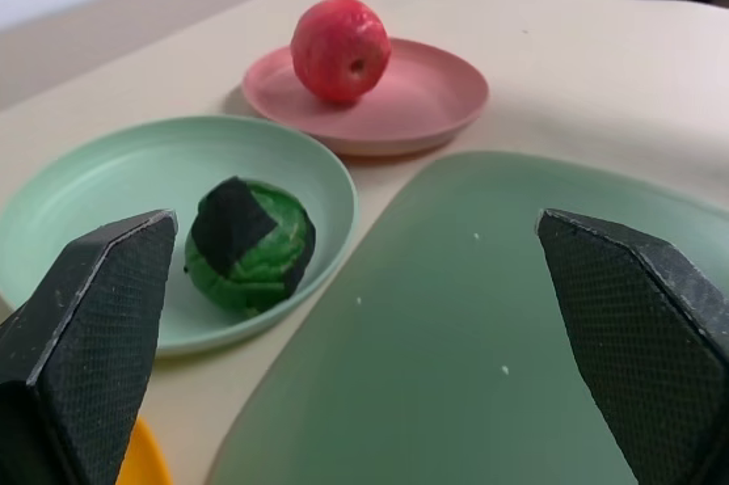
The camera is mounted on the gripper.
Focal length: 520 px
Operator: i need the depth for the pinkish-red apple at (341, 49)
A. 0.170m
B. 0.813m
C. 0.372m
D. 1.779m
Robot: C.
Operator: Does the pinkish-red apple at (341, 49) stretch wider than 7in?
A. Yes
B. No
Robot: B.
